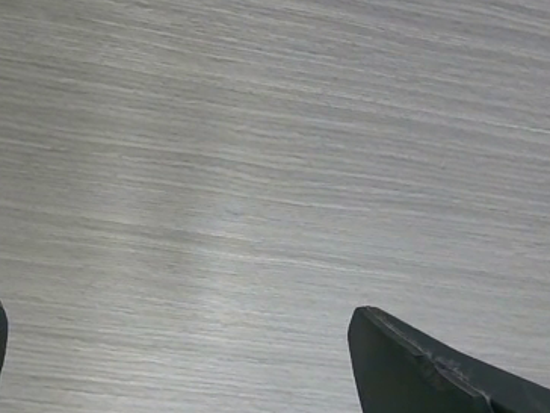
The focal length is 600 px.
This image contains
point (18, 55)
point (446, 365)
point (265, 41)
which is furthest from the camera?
point (265, 41)

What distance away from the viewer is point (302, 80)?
368 millimetres

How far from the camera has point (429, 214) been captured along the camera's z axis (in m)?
0.39

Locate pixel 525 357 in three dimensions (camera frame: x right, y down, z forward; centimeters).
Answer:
(16.1, 9.9, 40.2)

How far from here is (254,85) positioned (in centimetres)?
36.0

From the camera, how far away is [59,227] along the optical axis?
329 mm

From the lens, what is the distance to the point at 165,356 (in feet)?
1.12

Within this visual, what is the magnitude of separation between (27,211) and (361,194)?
0.20 metres

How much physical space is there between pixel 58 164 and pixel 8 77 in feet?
0.18

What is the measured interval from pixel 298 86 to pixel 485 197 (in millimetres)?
140

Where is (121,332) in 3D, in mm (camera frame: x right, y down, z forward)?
(-90, 73, 336)

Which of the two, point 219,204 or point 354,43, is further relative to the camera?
point 354,43

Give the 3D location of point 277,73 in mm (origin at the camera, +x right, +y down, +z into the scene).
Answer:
(1, -79, 364)

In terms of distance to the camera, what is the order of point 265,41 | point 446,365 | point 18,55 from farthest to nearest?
1. point 265,41
2. point 18,55
3. point 446,365

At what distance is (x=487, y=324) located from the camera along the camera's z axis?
396 mm

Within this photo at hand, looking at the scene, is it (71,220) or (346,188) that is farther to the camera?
(346,188)

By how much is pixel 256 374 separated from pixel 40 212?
0.526ft

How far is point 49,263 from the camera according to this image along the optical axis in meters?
0.33

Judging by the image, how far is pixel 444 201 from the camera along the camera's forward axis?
390 mm

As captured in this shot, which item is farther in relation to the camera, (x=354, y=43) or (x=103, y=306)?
(x=354, y=43)

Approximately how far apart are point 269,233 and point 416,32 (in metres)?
0.15

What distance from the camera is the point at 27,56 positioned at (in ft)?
1.07

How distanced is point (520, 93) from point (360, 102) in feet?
0.35
